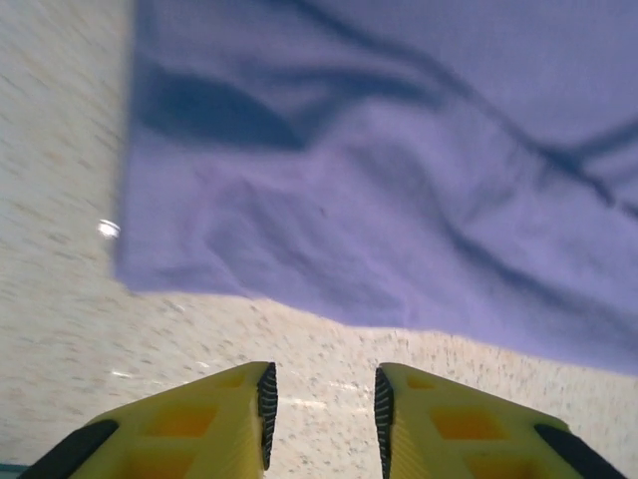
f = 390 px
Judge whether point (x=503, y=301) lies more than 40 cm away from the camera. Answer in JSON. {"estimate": false}
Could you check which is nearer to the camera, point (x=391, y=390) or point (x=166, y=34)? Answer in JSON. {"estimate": "point (x=391, y=390)"}
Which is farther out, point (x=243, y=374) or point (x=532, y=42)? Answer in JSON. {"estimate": "point (x=532, y=42)"}
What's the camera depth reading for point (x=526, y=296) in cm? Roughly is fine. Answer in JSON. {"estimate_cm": 23}
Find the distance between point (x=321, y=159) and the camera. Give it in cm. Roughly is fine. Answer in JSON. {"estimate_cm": 18}
